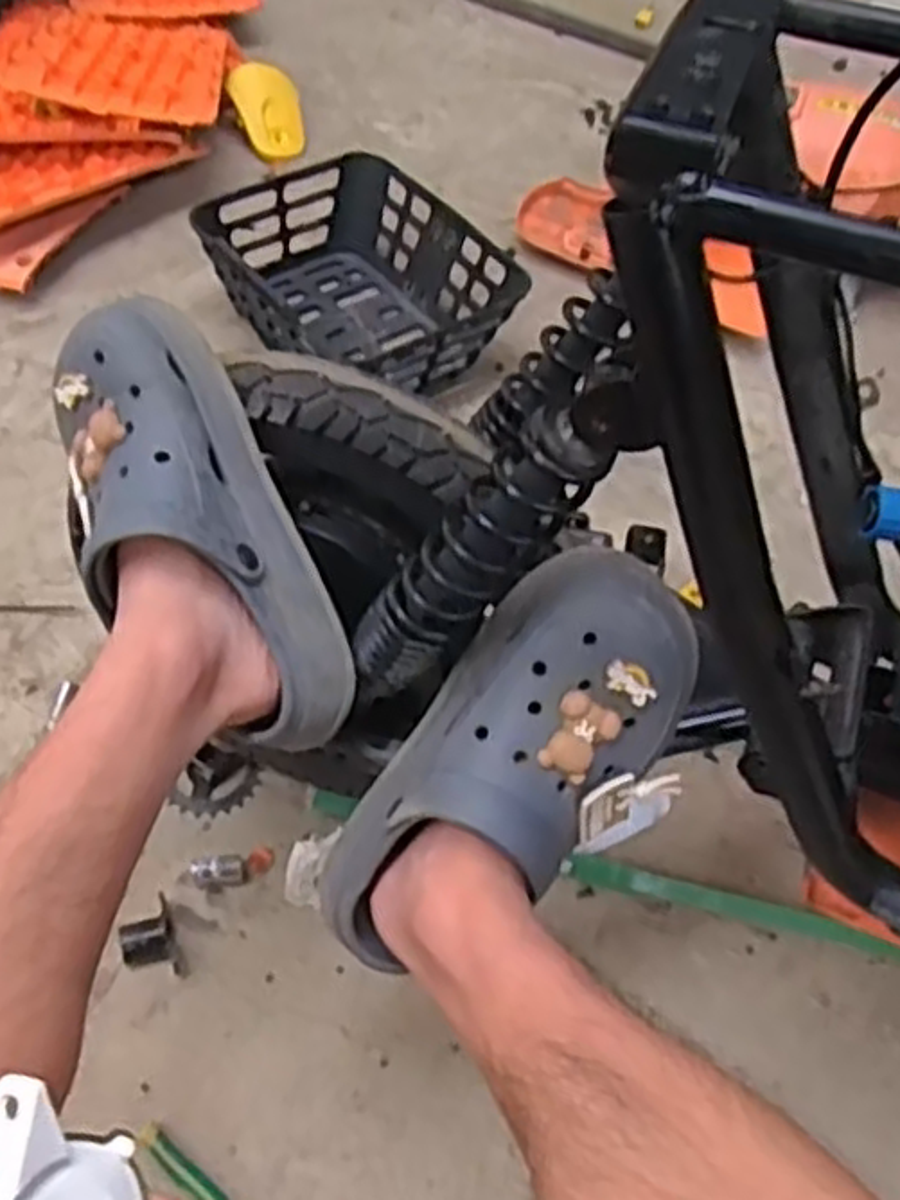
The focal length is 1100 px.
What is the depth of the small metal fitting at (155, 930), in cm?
81.3
